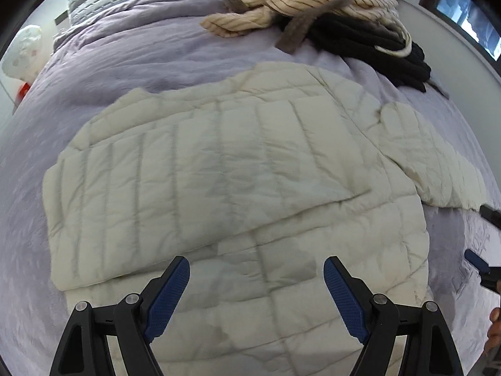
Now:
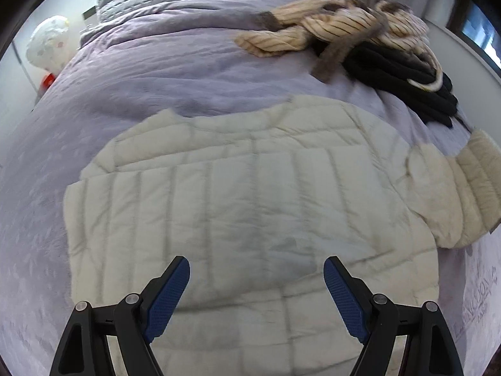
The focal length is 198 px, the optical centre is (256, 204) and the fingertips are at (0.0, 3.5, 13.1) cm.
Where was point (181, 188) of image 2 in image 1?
[149, 150]
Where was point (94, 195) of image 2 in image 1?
[70, 172]
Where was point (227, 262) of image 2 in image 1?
[193, 209]
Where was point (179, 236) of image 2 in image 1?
[147, 192]
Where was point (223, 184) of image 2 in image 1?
[188, 140]
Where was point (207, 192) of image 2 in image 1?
[174, 149]
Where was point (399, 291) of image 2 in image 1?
[384, 233]
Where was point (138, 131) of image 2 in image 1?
[111, 110]
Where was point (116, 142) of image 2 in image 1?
[91, 124]
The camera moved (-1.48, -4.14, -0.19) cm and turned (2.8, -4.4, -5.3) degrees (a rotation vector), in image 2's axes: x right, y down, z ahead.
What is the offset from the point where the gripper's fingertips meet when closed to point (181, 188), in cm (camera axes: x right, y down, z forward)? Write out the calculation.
In image 1: (149, 150)
Lens distortion: too large to triangulate
Depth by eye ≈ 19.6 cm
Right of the camera ≈ -7.8 cm
Down from the camera ≈ -1.6 cm
From the fingertips = (right, down, depth) − fingertips = (-7.8, -1.6, 19.6) − (0.0, 3.5, 13.1) = (-7.8, -5.1, 6.5) cm
If I closed now, would that point be between the fingertips? no
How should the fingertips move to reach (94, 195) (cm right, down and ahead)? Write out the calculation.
In image 1: (70, 172)
Lens distortion: too large to triangulate
Depth by eye ≈ 18.4 cm
Right of the camera ≈ -20.0 cm
Down from the camera ≈ -1.1 cm
From the fingertips = (right, down, depth) − fingertips = (-20.0, -1.1, 18.4) − (0.0, 3.5, 13.1) = (-20.0, -4.6, 5.3) cm
If I closed now, would that point be between the fingertips? no
